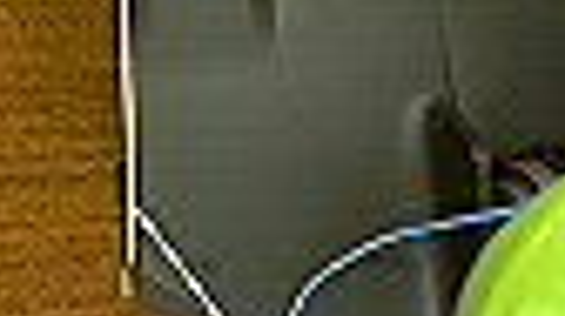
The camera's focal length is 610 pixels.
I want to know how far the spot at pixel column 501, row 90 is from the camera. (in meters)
Looks like 0.483m.
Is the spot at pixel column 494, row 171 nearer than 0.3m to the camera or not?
no
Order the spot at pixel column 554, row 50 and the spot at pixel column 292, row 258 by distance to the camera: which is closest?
Should be the spot at pixel column 292, row 258.
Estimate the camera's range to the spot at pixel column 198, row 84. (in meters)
0.430m, roughly.
